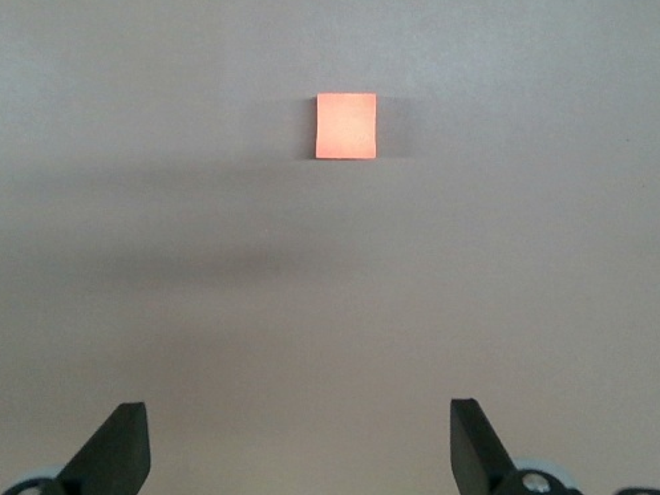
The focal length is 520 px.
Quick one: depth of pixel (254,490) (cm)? 68
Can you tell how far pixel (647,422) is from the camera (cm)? 65
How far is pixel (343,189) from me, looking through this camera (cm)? 57
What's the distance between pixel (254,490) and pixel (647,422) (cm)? 51
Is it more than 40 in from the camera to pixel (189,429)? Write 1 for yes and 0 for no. 0
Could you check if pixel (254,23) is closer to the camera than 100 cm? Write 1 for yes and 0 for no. 1
